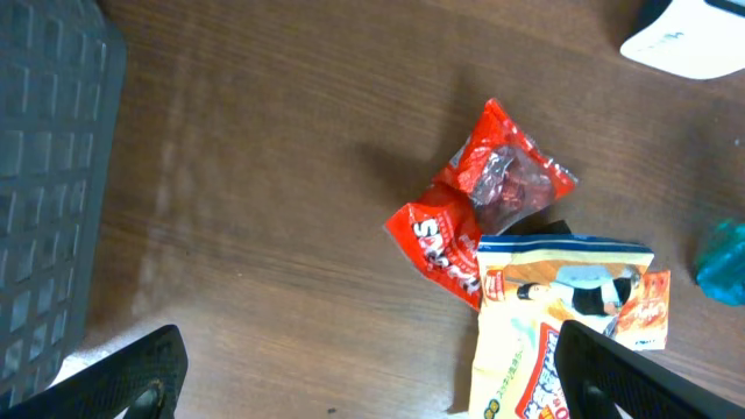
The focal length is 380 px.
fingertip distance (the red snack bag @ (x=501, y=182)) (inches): 9.6
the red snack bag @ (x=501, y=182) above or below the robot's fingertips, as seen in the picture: above
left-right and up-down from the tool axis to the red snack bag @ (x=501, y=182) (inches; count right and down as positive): (4.1, 1.7)
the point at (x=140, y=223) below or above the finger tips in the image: above
